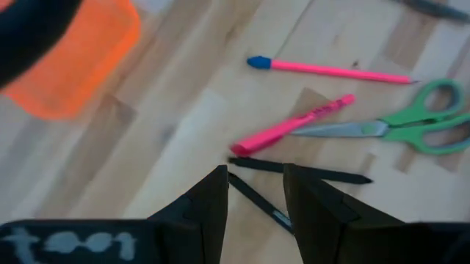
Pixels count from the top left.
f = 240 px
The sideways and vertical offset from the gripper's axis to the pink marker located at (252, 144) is 5 mm to the right and 33 mm down.
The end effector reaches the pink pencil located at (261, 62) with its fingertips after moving 15 mm to the right, 41 mm up and 156 mm forward.
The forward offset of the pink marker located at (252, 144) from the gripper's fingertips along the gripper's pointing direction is 119 mm.
